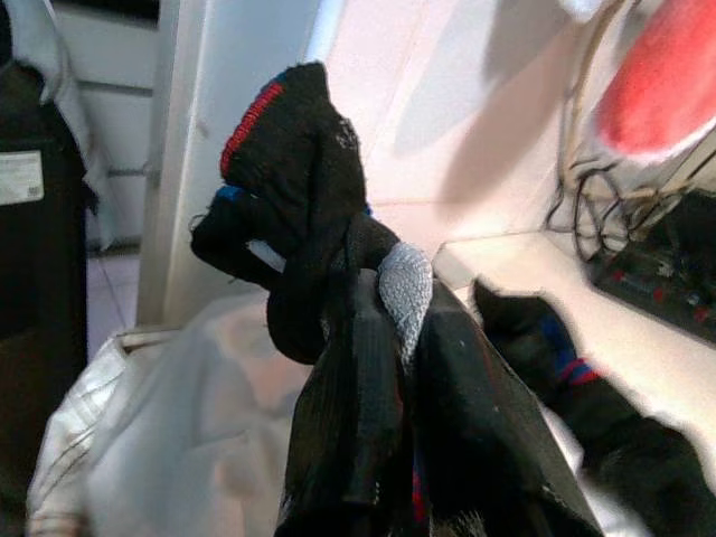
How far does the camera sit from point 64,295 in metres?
0.493

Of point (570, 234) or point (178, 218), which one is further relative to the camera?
point (570, 234)

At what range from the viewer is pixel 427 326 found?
71mm

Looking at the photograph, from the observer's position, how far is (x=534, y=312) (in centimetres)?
21.4

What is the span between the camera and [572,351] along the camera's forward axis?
0.205m

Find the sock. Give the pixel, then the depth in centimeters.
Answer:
(302, 224), 12.4 centimeters

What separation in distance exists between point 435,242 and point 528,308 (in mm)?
232

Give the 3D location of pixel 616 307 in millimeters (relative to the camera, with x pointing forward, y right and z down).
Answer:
(507, 292, 50)

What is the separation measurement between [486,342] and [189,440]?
6.54 inches

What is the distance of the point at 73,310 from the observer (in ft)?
1.677

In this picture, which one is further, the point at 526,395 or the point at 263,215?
the point at 263,215

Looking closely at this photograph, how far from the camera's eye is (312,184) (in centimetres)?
12.4

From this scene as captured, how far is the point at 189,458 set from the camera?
18.0cm

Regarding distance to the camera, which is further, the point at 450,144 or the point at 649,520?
the point at 450,144

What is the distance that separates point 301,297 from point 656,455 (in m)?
0.157

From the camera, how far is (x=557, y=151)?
1.450 ft

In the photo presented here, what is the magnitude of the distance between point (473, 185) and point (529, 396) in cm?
36.2

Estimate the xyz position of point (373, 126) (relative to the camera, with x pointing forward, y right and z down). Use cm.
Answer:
(29.8, 1.1, -8.9)
